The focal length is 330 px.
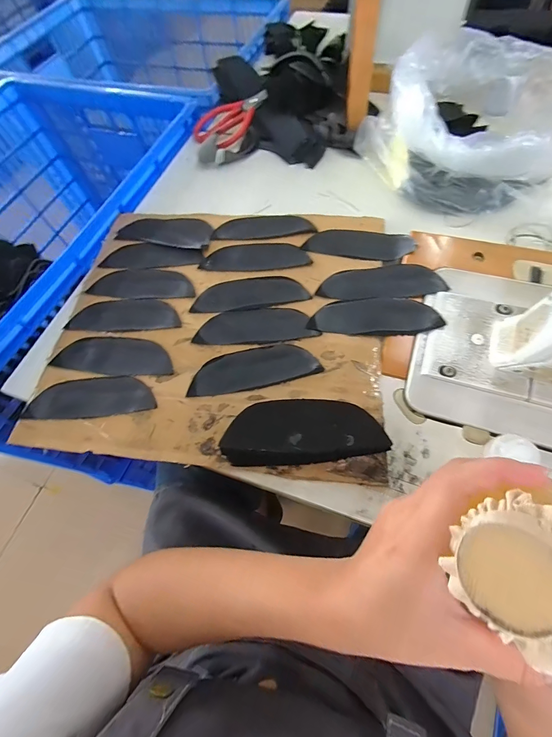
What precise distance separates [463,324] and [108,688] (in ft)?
1.39

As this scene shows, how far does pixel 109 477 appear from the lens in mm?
697

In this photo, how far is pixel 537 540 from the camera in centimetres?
11.4

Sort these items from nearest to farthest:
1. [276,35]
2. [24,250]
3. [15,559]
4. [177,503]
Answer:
[177,503]
[24,250]
[276,35]
[15,559]

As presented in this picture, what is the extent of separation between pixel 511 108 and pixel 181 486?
74.6 cm

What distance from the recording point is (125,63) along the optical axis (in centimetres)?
109.3

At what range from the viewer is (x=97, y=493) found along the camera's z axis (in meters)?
1.24

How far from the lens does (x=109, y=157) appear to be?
812 mm

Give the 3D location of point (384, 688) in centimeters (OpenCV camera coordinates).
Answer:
(11.1, 32.4, 34.0)

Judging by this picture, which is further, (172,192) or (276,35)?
(276,35)

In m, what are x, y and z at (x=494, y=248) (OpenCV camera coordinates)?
(0.263, -0.144, 0.387)

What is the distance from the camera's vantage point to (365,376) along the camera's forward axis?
0.36 metres

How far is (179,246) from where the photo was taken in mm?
452

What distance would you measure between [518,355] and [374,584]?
0.25 metres

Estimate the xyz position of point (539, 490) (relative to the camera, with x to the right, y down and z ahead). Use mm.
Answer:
(121, 56, 150)

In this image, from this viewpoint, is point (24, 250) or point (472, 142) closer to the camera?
point (472, 142)

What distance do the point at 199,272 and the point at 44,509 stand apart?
111.9 centimetres

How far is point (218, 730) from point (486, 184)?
0.61 metres

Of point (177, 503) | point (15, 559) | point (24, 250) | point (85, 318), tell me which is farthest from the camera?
point (15, 559)

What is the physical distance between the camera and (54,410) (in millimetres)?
374

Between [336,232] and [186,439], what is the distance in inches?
13.09

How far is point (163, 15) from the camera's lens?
3.452 ft
